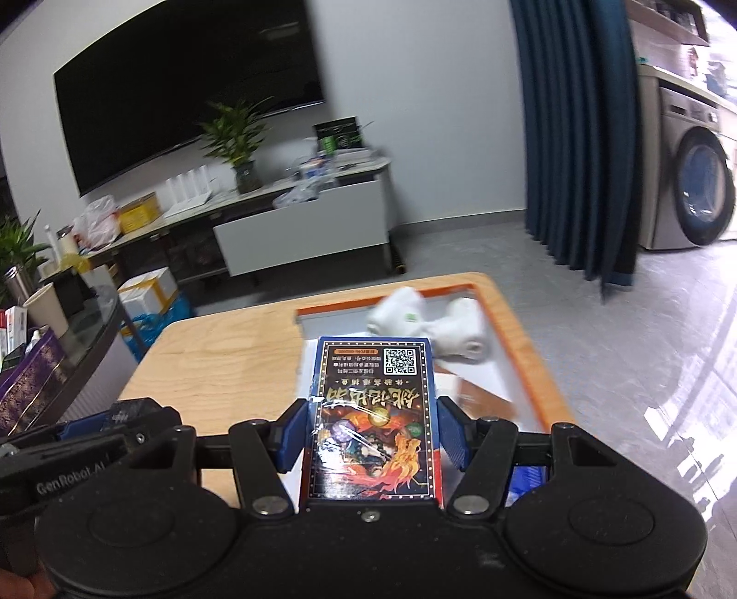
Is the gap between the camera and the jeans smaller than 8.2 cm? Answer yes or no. I can't see the jeans here.
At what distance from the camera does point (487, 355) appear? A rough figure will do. 37 cm.
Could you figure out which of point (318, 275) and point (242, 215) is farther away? Point (318, 275).
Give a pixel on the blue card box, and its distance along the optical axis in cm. (374, 415), 13 cm
